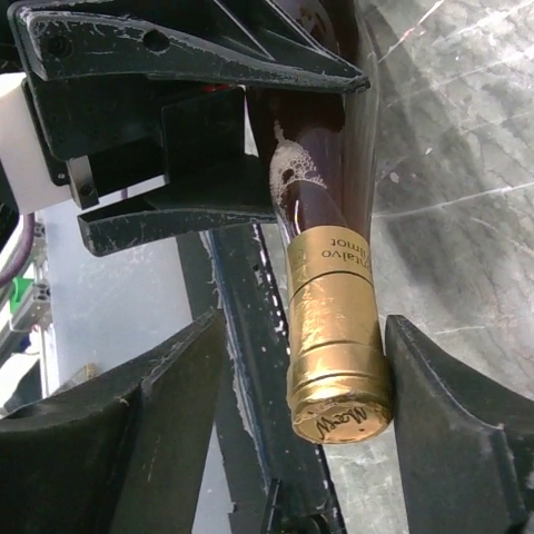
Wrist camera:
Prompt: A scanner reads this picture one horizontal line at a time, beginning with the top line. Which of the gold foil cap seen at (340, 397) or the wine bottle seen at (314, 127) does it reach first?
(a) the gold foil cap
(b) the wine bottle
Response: b

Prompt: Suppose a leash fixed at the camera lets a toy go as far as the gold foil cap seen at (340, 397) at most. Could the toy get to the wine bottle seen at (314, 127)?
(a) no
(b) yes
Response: a

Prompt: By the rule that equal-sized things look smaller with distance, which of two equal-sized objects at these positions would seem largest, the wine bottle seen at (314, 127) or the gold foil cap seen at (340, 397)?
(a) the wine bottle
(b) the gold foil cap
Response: b

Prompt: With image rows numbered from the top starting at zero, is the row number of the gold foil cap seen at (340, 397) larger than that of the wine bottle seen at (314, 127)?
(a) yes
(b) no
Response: a

